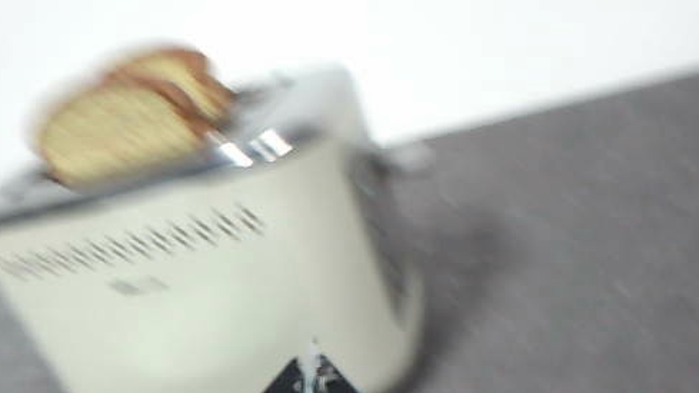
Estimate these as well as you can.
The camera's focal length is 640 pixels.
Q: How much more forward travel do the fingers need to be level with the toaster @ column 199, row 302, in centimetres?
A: Roughly 20.9cm.
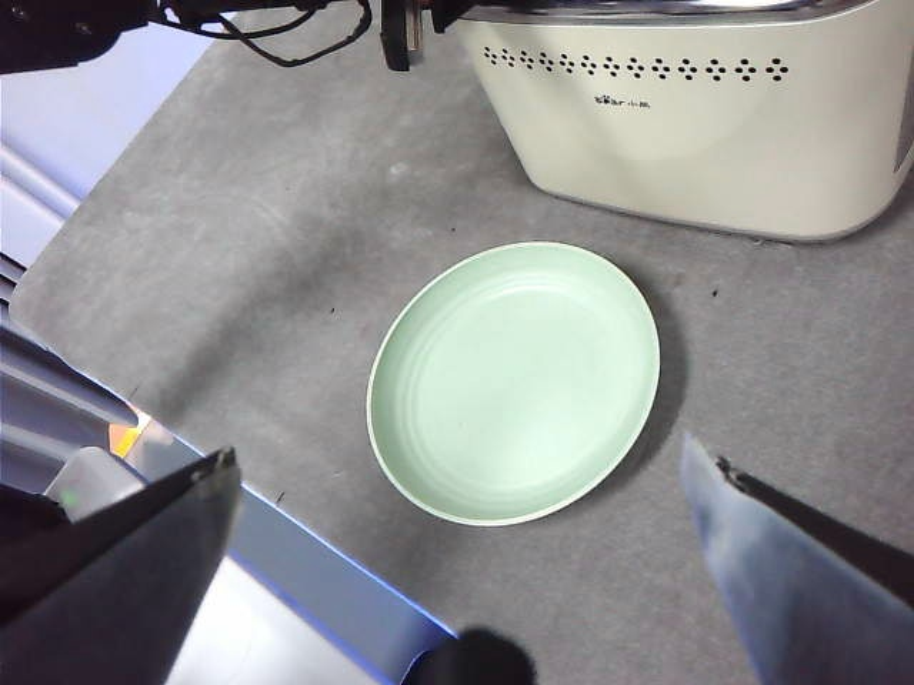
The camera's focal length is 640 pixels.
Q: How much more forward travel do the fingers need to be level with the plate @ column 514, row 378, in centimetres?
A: Roughly 27.5cm.
